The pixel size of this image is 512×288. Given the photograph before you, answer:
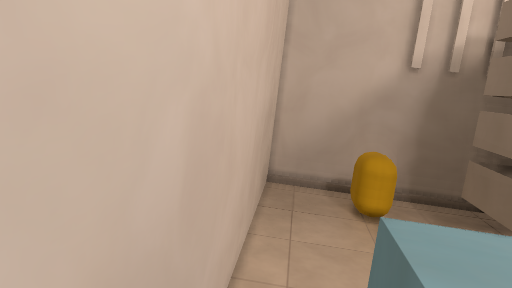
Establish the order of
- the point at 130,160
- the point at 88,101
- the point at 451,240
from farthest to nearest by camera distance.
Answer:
the point at 451,240 → the point at 130,160 → the point at 88,101

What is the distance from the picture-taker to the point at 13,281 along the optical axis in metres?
0.217

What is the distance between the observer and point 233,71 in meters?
0.819

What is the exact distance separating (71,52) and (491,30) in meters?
2.734

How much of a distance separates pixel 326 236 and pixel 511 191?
905mm

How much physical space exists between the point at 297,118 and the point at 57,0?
2.380 m

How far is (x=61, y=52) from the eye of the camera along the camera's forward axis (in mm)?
233

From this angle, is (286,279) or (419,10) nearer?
(286,279)

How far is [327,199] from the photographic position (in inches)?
92.32

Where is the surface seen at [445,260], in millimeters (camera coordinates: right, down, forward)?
(253, 156, 485)

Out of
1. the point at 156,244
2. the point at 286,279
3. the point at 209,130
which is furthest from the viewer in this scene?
the point at 286,279

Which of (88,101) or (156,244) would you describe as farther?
(156,244)

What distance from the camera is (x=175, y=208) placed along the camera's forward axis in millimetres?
521

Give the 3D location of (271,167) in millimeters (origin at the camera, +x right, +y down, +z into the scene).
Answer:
(113, 171, 2641)

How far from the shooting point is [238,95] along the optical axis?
92.9 cm

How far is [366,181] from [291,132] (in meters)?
0.738

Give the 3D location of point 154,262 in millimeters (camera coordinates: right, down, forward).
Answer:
(-129, 151, 463)

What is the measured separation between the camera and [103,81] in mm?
287

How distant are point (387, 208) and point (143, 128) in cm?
188.8

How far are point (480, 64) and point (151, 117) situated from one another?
2.576 m

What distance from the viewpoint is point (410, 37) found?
7.860 ft

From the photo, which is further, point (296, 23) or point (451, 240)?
point (296, 23)

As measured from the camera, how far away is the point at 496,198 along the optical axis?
6.061 ft
